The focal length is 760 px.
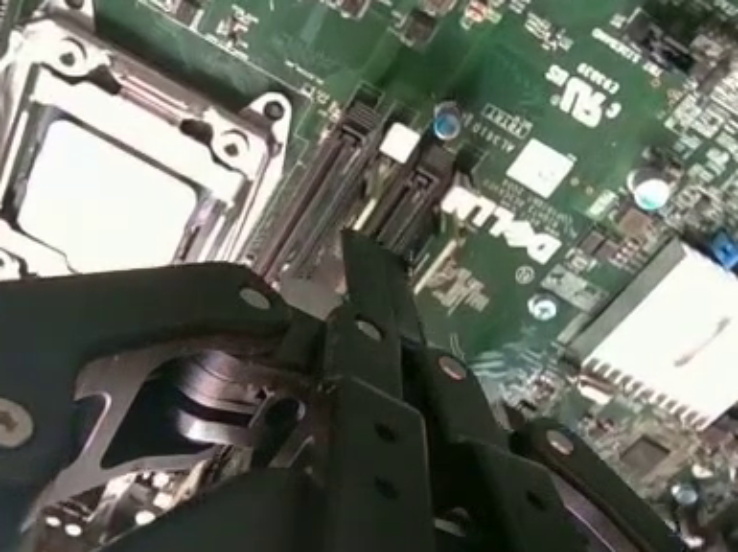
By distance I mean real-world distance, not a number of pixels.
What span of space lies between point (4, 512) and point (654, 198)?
16.9cm

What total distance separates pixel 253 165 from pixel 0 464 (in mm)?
141

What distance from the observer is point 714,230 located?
8.16 inches

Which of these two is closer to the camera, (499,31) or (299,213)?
(499,31)

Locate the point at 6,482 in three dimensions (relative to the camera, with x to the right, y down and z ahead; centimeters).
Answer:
(-3.3, 1.9, 6.6)

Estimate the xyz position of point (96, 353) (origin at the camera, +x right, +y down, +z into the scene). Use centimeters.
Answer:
(-3.2, 0.9, 8.8)

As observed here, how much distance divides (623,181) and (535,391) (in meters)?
0.072

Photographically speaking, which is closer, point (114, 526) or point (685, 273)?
point (685, 273)

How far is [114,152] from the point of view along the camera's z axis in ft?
0.652

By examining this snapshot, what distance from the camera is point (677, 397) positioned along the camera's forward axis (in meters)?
0.225

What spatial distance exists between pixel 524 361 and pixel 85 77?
0.484ft

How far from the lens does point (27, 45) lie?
0.617 ft

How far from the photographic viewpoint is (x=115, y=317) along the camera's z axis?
3.75 inches

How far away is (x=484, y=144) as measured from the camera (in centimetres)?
19.9

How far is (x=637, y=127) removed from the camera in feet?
0.639

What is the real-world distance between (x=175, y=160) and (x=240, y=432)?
10.6 cm

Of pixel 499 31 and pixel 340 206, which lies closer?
pixel 499 31

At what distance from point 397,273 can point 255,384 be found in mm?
59

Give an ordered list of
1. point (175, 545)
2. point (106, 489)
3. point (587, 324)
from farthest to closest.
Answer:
point (106, 489) > point (587, 324) > point (175, 545)

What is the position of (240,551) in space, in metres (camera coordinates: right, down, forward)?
(-0.013, 0.028, 0.075)

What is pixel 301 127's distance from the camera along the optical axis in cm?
20.0

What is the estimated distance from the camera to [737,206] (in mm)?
204

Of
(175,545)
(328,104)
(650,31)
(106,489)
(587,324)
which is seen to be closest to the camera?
(175,545)
